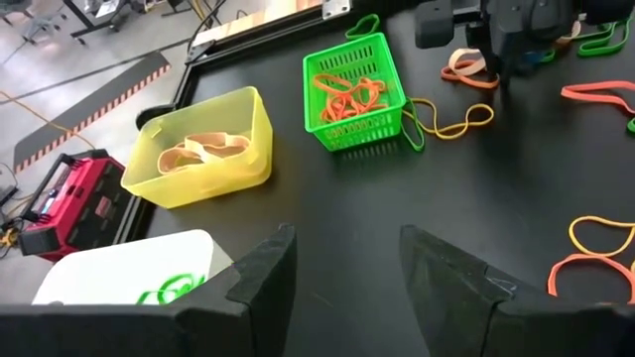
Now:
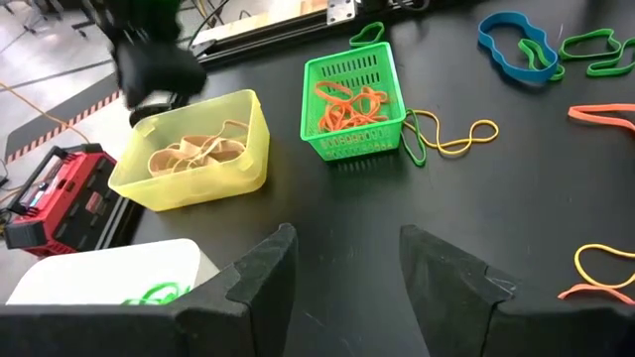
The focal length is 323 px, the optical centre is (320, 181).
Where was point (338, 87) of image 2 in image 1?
[337, 80]
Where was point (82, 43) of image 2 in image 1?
[82, 50]
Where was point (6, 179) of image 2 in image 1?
[16, 189]
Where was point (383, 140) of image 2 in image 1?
[385, 127]
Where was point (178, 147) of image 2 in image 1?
[184, 146]
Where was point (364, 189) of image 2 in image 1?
[366, 177]
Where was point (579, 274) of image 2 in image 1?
[574, 244]
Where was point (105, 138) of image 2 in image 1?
[110, 143]
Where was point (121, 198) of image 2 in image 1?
[134, 197]
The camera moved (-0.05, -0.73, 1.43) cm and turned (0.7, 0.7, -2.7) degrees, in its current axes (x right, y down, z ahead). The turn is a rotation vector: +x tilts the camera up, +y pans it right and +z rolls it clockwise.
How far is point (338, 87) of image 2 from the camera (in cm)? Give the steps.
Same point in image 1: (337, 80)
Lens distortion: small
Corrected for the turn = (337, 80) rotated by (-0.7, -0.7, 2.7) degrees = (338, 85)
Disparity in y = 85 - 87 = -2 px, too small to triangulate
Depth by eye ≈ 45.2 cm
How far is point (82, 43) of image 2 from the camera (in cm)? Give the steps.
Same point in image 1: (82, 50)
Lens distortion: small
Corrected for the turn = (82, 50) rotated by (-0.7, -0.7, 2.7) degrees = (83, 42)
Disparity in x = 83 - 82 = 1 px, too small to triangulate
Depth by eye ≈ 370.8 cm
